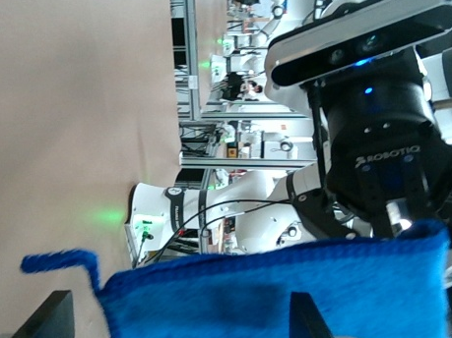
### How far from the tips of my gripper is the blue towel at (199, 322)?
Approximately 1.3 cm.

